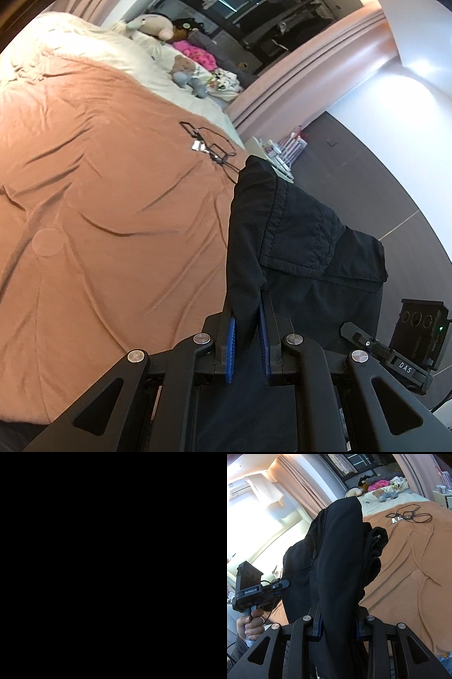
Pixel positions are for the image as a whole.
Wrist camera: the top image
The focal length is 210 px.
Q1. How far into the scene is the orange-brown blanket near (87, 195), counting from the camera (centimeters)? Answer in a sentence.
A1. Along the camera's viewing axis, the orange-brown blanket near (87, 195) is 30.9 cm out.

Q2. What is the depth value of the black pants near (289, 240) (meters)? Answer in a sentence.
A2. From the lens, the black pants near (289, 240) is about 0.129 m away.

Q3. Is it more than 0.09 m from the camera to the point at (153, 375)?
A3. No.

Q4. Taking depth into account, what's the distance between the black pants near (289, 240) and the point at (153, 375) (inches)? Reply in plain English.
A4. Straight-line distance, the black pants near (289, 240) to the point at (153, 375): 4.2 in.

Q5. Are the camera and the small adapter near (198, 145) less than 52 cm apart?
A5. No.

